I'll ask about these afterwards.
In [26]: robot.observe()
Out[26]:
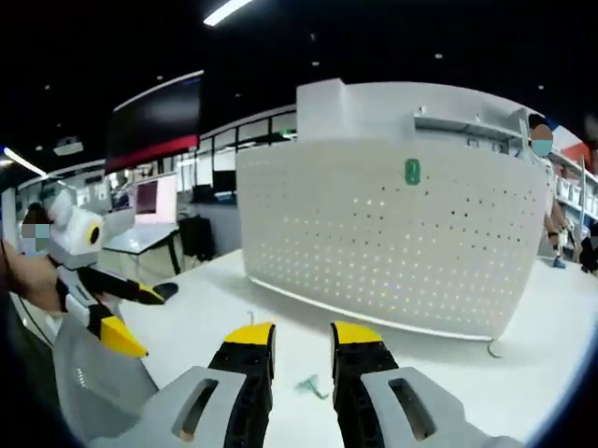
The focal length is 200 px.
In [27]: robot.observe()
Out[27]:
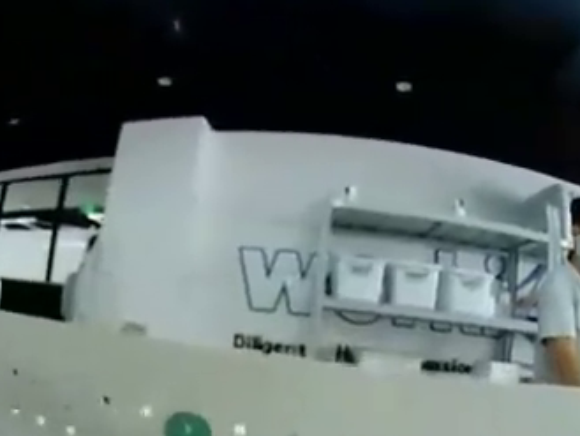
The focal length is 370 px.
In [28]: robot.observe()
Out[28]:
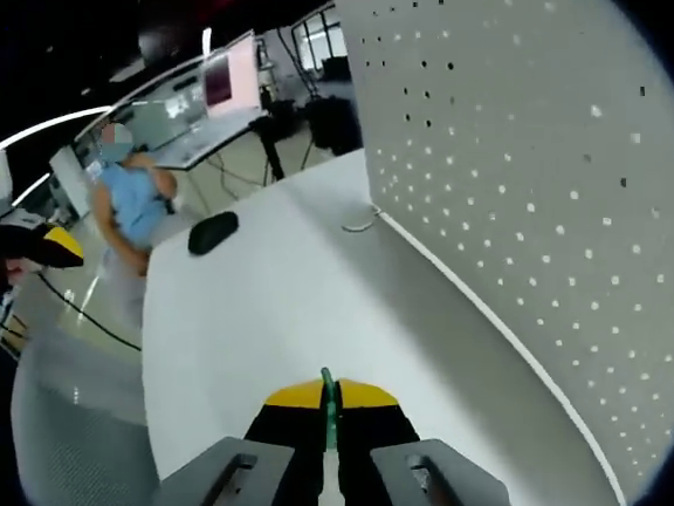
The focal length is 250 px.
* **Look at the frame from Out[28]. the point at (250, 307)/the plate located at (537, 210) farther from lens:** point at (250, 307)
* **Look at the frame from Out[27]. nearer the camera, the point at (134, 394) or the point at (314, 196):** point at (134, 394)
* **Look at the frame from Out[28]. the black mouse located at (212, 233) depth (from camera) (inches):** 14.5
